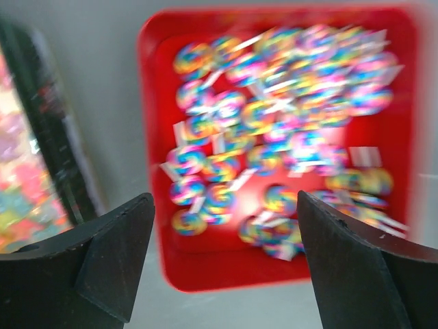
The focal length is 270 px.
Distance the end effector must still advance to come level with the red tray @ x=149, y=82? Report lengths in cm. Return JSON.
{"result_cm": 9.0}
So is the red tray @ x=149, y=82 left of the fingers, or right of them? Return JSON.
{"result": "left"}
